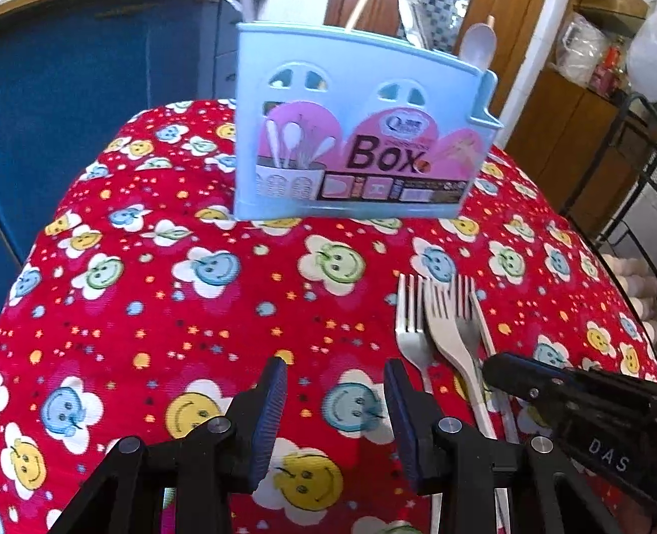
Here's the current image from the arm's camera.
> Give the depth of the spot at 276,51 relative to the camera.
~13.3 cm
> For this photo, is the spot at 455,297 or the spot at 211,379 closer to the camera?
the spot at 211,379
> How far off is the spot at 115,187 from whoever took this picture?
~22.4 cm
> From where this photo was taken, how far away is the spot at 445,194?
~22.9 cm
> farther from camera: the spot at 580,365 or the spot at 180,107?
the spot at 180,107
> Estimate the distance that separates the spot at 445,194 and the spot at 180,107.
~34.7 cm
